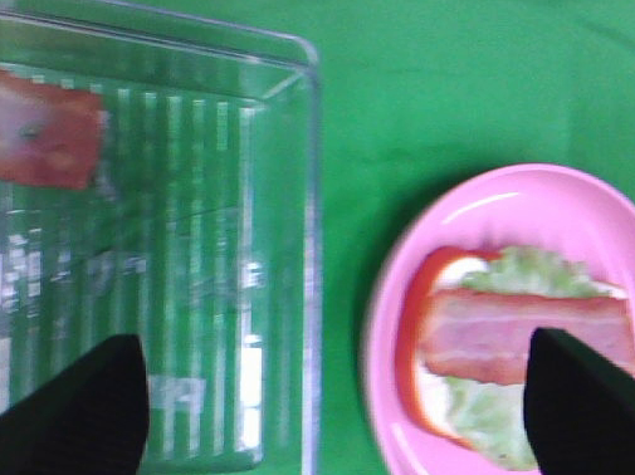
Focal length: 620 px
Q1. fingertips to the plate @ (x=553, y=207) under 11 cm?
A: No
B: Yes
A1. A

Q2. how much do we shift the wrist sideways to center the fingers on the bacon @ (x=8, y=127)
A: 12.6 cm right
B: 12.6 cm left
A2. B

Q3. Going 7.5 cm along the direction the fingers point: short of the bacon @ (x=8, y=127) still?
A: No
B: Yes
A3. B

